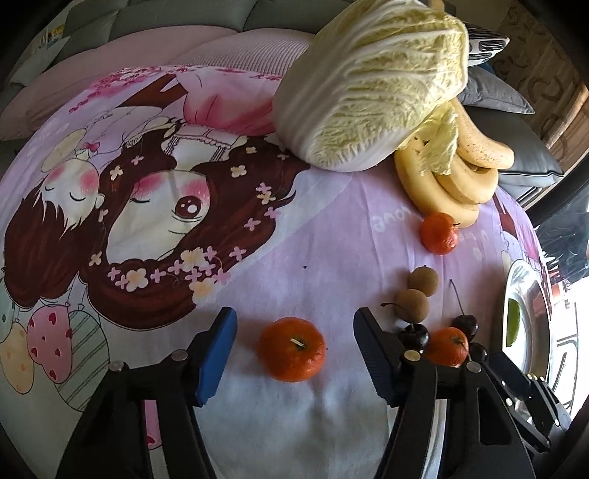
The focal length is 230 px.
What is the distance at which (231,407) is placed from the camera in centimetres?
10.5

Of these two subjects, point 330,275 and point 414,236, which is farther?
point 414,236

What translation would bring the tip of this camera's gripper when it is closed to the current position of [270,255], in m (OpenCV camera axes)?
(-0.015, -0.033, 0.018)

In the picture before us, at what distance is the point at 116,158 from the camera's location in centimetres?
14.2

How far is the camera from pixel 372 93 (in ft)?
0.34

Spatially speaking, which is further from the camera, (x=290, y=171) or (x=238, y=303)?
(x=290, y=171)

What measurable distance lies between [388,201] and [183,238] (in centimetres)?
17.3

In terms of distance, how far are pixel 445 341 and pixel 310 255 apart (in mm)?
122

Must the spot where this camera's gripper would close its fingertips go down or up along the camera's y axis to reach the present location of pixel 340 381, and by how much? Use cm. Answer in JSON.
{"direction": "down", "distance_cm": 4.6}

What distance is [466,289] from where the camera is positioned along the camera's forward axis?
18.0cm

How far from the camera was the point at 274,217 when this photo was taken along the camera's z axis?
160mm

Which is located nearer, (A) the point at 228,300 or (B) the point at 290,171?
(A) the point at 228,300

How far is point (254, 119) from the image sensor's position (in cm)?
20.6

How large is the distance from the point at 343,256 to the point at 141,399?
5.82 inches

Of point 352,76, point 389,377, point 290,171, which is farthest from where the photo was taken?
point 290,171

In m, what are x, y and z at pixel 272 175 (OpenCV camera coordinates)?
(-0.017, -0.063, 0.176)

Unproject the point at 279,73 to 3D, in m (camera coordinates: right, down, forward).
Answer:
(-0.022, -0.293, 0.281)

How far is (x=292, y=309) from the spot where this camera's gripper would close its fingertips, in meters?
0.007

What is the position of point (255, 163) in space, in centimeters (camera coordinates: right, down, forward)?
(-3.2, -7.6, 17.7)

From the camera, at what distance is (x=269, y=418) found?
0.11 m

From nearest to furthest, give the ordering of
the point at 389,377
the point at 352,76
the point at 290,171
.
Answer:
the point at 389,377
the point at 352,76
the point at 290,171

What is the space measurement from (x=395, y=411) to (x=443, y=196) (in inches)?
7.78

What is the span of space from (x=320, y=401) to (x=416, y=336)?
0.08 meters

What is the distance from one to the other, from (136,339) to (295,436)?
0.371 feet

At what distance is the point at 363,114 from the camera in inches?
4.68

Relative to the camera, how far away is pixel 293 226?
0.16 metres

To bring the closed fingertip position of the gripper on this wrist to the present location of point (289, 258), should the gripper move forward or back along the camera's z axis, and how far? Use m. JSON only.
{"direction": "forward", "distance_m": 0.020}
